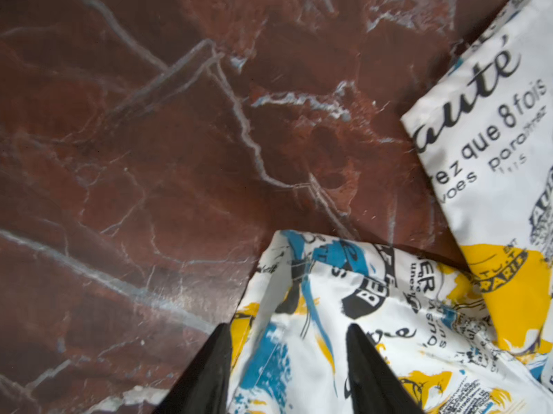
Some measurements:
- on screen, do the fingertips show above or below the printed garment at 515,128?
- below
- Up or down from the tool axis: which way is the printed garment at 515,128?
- up
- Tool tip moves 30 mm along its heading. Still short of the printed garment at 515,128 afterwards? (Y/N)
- Y
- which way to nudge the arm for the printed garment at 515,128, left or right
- right
